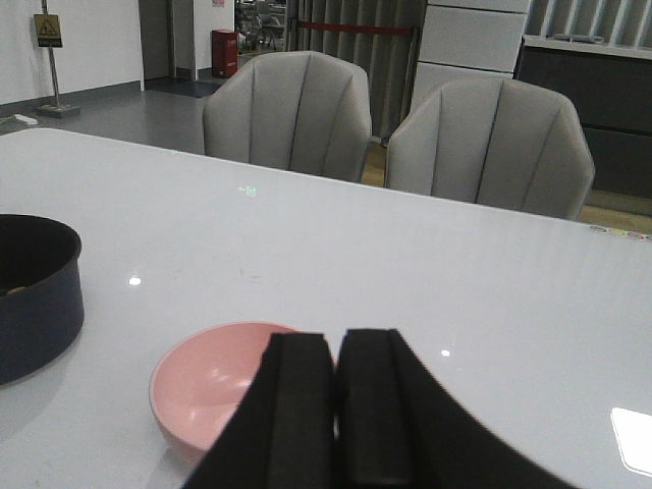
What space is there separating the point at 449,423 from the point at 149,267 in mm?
571

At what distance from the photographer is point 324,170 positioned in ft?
4.54

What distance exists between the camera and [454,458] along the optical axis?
0.07 meters

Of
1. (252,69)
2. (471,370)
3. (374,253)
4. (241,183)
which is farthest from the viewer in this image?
(252,69)

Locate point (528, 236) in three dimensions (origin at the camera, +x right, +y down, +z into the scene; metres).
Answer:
(0.316, 0.006, 0.776)

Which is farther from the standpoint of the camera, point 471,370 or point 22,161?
point 22,161

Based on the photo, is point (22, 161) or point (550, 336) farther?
point (22, 161)

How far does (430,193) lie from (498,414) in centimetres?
90.6

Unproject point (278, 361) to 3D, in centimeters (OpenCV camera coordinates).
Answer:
(-0.8, 2.4, 9.4)

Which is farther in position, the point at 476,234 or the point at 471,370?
the point at 476,234

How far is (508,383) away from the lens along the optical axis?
1.541 feet

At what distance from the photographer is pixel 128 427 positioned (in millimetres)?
386

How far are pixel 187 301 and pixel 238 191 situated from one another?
339 mm

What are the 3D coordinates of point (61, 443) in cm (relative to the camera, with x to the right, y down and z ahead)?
(-18.9, 15.3, 36.6)

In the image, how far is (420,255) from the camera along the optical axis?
2.264ft

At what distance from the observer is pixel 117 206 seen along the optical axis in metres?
0.76

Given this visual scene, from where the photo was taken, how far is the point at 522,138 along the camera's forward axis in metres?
1.22

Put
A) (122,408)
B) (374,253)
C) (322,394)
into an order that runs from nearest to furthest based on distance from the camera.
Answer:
1. (322,394)
2. (122,408)
3. (374,253)

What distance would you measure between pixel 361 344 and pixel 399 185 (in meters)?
1.17

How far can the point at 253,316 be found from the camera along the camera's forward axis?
52.9 centimetres

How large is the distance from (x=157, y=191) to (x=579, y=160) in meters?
0.89

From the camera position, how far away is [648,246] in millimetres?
779

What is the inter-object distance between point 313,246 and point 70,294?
32.7cm
